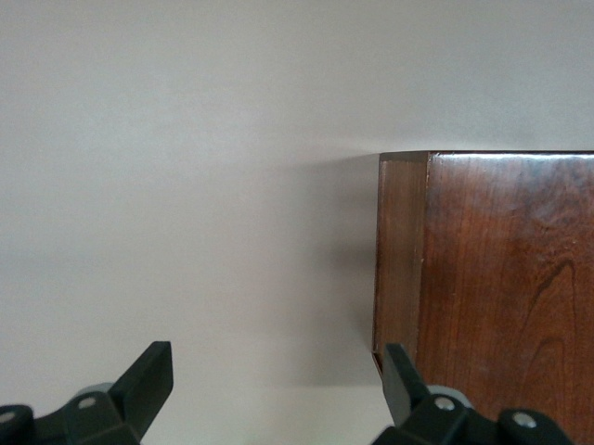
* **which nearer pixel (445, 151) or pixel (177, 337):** Pixel (445, 151)
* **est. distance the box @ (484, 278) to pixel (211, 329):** 43.6 centimetres
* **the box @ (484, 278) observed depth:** 38.2 centimetres
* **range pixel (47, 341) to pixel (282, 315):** 40.8 centimetres
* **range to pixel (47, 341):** 61.5 centimetres
